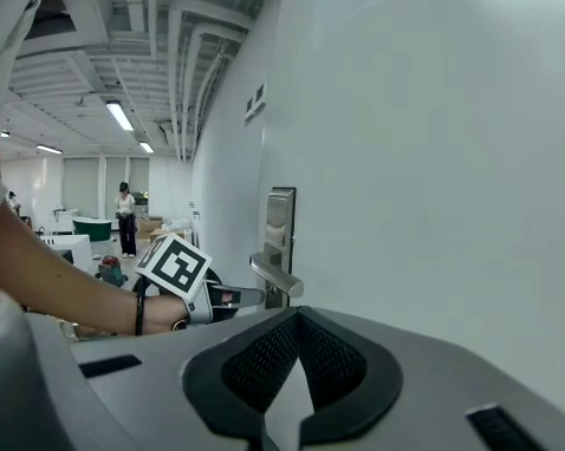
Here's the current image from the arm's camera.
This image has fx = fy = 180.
Q1. camera to the point at [429, 85] distance pls
Report lengths in m. Roughly is fine.
A1. approx. 0.11 metres

Q2. camera to the point at [333, 248] distance pls
Report lengths in m. Roughly is fine.
A2. approx. 0.23 metres

Q3. camera to the point at [294, 178] distance pls
Report lengths in m. Roughly is fine.
A3. approx. 0.29 metres

Q4. camera to the point at [192, 84] distance pls
Report lengths in m. Roughly is fine.
A4. approx. 1.57 metres

Q5. camera to the point at [184, 191] distance pls
Report lengths in m. Roughly is fine.
A5. approx. 4.63 metres

